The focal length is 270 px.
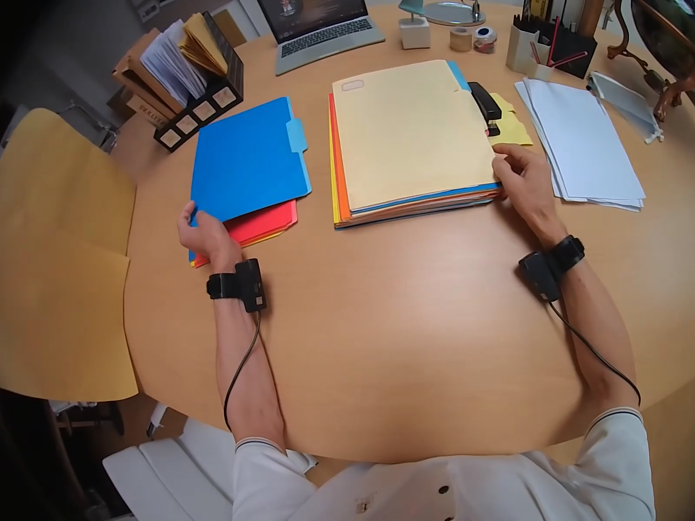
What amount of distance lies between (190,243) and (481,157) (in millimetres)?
461

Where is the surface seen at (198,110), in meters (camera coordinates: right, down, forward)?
(-0.407, -0.388, 0.546)

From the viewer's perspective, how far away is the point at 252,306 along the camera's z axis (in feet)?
1.16

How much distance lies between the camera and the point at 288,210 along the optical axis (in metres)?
0.43

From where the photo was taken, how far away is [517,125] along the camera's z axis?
1.191 feet

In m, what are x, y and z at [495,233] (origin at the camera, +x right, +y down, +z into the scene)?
(0.209, -0.038, 0.339)

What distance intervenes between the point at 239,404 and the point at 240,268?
0.615 ft

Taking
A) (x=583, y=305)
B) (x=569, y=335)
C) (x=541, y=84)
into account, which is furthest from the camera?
(x=541, y=84)

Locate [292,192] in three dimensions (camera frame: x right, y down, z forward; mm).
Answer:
(-93, -113, 430)

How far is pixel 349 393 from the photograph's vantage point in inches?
12.99

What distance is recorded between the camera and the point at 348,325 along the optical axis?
35.5 centimetres

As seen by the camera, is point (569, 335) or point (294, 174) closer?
point (569, 335)

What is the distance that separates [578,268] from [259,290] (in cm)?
42.3

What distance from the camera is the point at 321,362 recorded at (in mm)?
355

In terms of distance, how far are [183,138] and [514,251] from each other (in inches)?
32.90

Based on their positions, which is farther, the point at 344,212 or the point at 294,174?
the point at 294,174

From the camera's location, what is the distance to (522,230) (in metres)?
0.33

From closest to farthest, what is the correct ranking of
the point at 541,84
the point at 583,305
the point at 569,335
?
the point at 583,305
the point at 569,335
the point at 541,84

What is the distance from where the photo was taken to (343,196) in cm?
37.7

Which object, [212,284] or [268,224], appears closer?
[212,284]

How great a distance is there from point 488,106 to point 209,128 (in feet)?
1.87

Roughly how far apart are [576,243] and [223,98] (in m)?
0.79

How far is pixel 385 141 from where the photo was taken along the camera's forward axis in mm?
377
